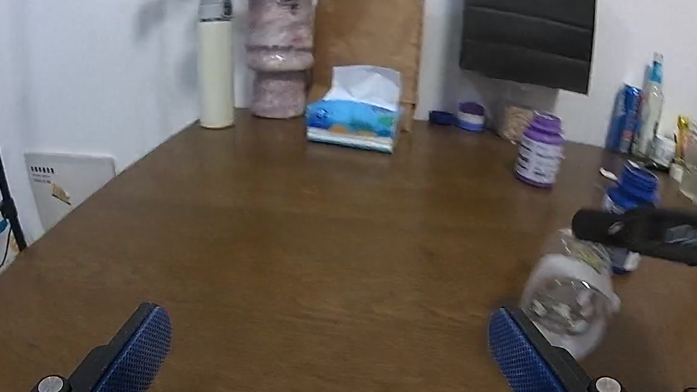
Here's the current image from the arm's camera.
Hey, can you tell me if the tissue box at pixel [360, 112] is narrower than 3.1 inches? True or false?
false
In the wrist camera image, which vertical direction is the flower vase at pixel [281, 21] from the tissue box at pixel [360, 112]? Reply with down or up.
up
